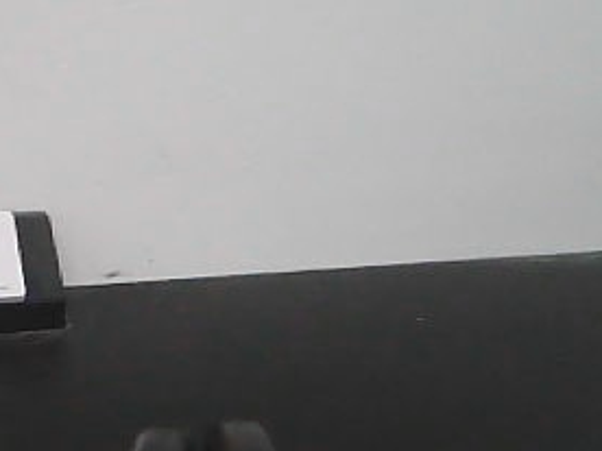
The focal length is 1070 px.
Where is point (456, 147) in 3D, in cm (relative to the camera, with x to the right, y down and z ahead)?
(13.8, -7.0, 98.1)

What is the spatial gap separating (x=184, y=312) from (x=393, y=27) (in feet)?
0.98

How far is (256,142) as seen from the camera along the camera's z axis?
0.91 m

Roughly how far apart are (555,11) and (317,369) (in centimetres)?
41.0

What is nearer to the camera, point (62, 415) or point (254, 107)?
point (62, 415)

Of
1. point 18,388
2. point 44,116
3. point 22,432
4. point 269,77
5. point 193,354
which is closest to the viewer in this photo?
point 22,432

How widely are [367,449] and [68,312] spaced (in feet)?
0.93

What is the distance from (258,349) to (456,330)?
16.6 centimetres

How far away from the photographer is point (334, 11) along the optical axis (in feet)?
2.93

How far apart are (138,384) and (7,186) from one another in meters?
0.22

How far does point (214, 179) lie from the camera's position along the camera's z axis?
0.90m

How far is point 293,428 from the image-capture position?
68.1 cm

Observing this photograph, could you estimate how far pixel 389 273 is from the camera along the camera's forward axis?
3.177 ft

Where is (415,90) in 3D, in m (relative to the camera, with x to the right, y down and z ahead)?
(0.098, -0.117, 0.946)

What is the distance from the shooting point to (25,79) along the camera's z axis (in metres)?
0.81

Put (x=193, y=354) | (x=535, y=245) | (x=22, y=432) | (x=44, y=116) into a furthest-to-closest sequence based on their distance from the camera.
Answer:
(x=535, y=245), (x=44, y=116), (x=193, y=354), (x=22, y=432)

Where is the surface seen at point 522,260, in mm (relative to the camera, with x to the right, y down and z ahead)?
(205, 33, 1030)

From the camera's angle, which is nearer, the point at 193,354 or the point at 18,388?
the point at 18,388

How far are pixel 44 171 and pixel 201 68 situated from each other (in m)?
0.15

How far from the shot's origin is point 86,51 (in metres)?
0.82

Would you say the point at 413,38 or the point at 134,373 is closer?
the point at 134,373

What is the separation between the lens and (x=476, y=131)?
0.98m

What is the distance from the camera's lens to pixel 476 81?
0.97 m
